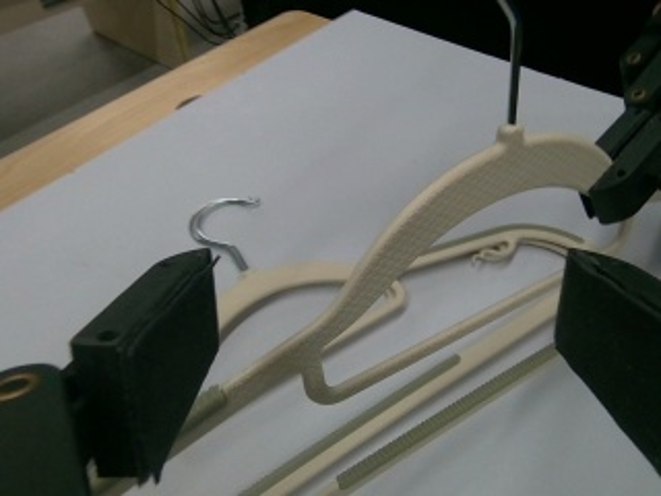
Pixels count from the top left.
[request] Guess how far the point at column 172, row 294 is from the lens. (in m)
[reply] 0.080
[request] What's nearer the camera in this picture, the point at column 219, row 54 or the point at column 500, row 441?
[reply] point at column 500, row 441
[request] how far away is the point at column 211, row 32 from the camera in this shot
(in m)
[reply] 1.707
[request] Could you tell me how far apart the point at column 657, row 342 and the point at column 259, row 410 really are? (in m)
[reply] 0.213
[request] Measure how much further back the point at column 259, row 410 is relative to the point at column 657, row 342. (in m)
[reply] 0.179
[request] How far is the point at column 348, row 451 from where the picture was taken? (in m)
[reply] 0.231
